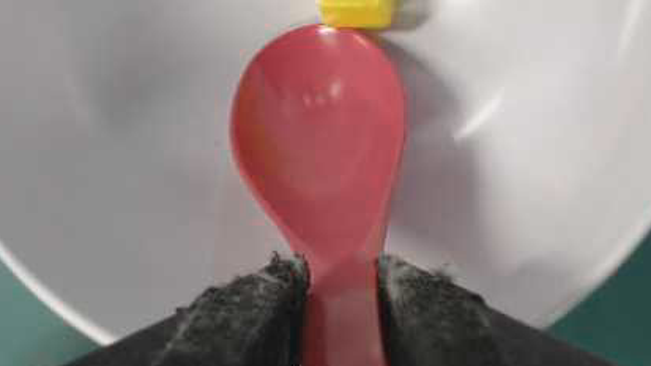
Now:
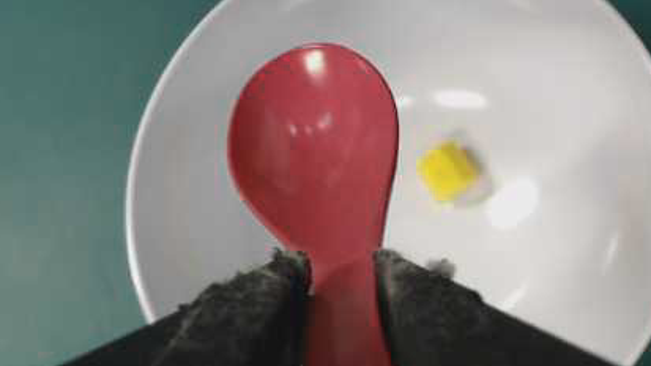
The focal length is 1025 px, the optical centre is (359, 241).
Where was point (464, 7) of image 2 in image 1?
out of view
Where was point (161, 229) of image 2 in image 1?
out of view
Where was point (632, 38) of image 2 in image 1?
out of view
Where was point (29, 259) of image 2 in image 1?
out of view
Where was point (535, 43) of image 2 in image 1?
out of view
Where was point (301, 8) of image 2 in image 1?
out of view
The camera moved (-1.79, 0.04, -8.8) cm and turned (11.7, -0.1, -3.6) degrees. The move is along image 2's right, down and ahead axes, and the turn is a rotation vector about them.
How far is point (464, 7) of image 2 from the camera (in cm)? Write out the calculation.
Match in image 1: out of view, so can't triangulate
Depth by eye ≈ 29.7 cm
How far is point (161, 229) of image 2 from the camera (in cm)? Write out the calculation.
Match in image 1: out of view, so can't triangulate
Depth by eye ≈ 29.0 cm
